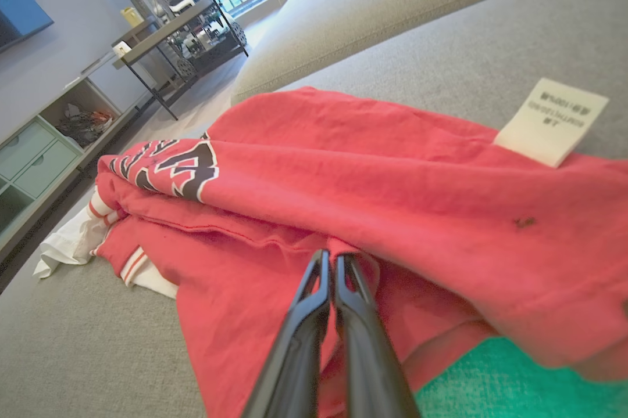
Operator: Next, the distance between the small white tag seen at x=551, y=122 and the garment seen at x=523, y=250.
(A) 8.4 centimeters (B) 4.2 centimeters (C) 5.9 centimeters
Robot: (C) 5.9 centimeters
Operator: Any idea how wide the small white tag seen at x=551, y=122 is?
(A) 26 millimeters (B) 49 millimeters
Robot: (A) 26 millimeters
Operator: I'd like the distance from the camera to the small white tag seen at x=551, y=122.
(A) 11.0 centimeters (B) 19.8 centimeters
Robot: (A) 11.0 centimeters
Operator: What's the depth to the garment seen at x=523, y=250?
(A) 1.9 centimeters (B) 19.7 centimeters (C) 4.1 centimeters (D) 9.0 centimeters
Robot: (D) 9.0 centimeters
